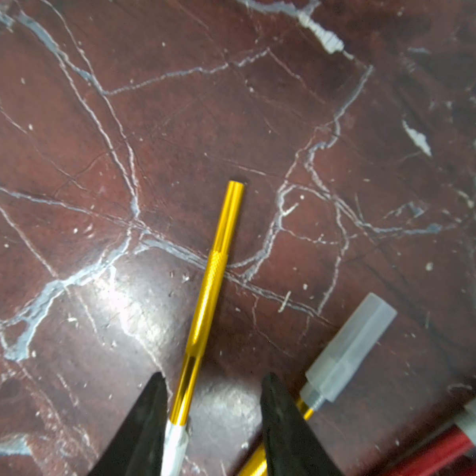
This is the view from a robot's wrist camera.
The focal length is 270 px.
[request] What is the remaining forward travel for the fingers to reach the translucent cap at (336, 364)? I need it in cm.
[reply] 0.7 centimeters
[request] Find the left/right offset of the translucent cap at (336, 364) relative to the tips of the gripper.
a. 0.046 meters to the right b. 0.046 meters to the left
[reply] a.
